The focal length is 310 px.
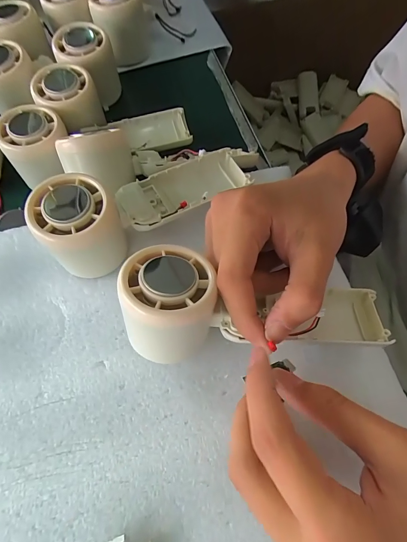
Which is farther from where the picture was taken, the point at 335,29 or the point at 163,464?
the point at 335,29

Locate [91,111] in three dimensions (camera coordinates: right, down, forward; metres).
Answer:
(-0.106, -0.148, 0.316)

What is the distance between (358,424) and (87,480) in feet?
0.500

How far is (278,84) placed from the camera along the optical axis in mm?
748

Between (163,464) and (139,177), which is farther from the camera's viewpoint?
(139,177)

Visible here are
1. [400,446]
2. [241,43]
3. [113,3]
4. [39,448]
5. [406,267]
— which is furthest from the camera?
[241,43]

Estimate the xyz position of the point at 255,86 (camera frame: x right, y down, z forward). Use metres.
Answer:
(0.114, -0.394, 0.731)

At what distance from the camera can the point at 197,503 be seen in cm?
16.2

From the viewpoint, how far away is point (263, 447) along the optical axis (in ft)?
0.385

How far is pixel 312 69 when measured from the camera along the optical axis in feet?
2.452

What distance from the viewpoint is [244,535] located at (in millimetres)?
154

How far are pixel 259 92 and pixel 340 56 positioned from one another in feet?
0.622

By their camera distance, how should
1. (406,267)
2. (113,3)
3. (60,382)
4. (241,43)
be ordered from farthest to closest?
(241,43) → (113,3) → (406,267) → (60,382)

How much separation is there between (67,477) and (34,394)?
0.057 metres

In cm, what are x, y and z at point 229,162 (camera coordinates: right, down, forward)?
(2.2, -9.0, 27.7)

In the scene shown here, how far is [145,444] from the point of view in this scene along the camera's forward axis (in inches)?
7.00

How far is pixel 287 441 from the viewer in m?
0.115

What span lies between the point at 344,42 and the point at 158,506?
89.2 centimetres

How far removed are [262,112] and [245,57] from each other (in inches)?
4.19

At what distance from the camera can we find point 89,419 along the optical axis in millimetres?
187

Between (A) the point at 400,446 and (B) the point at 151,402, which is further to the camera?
(B) the point at 151,402

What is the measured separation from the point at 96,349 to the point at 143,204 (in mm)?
111

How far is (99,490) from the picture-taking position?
6.56 inches
